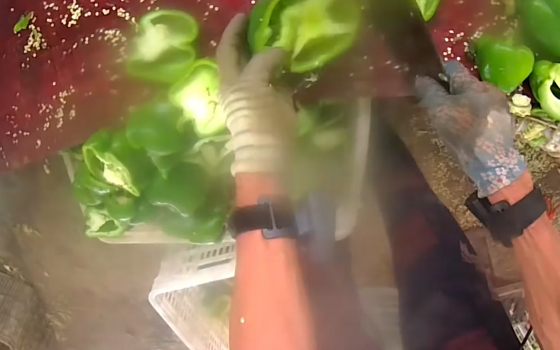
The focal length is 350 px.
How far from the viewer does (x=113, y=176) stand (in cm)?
43.6

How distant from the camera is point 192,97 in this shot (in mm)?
375

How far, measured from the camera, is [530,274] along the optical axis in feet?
0.754

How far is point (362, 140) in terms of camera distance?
18.94 inches

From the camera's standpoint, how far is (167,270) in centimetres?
73.8

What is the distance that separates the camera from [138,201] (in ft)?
1.633
